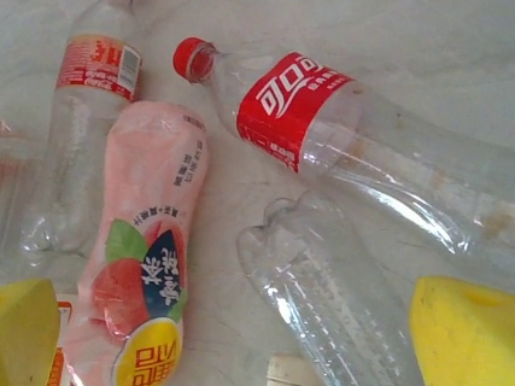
The lateral correction needed for the red wrap label at (293, 110) is to the right.
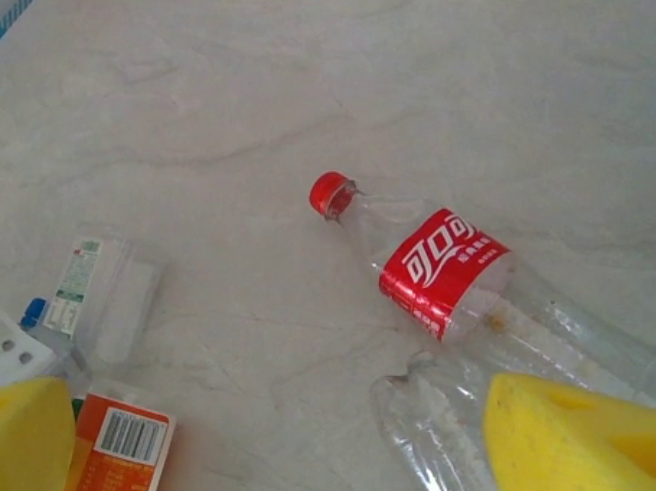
The lateral correction needed for the red-labelled bottle at (440, 255) is to the right.
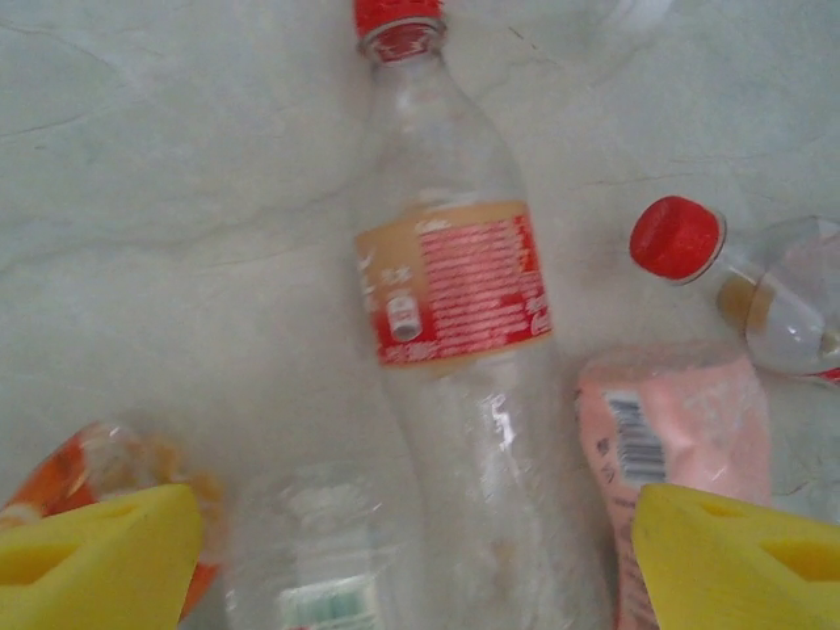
The lateral correction needed for the orange bottle at (79, 479) is to the left.
